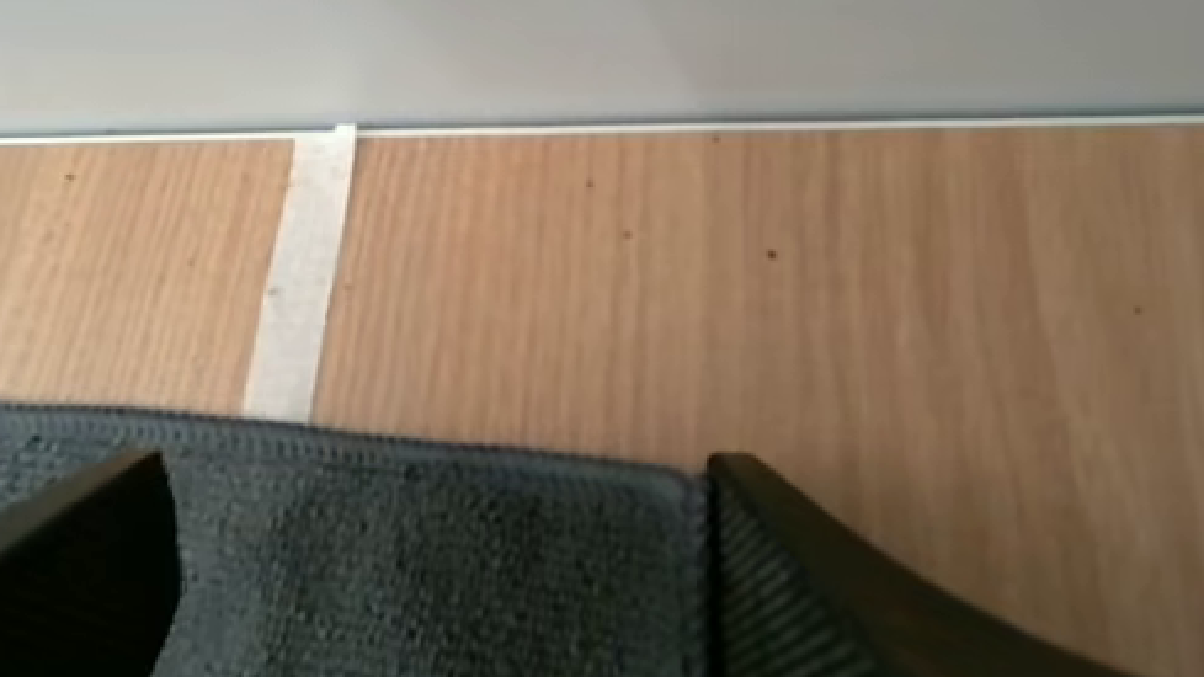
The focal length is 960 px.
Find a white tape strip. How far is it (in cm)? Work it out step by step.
Pixel: (284, 363)
Opposite edges: (275, 417), (326, 133)
Span in pixels = √((326 − 275)² + (417 − 133)²) = 289 px
True span ≈ 4.6 cm
Depth = focal length × true span ÷ span in pixels = 960 × 4.6 ÷ 289 = 15.3 cm
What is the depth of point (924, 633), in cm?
7.0
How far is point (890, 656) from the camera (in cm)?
6.7
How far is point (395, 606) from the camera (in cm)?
13.0
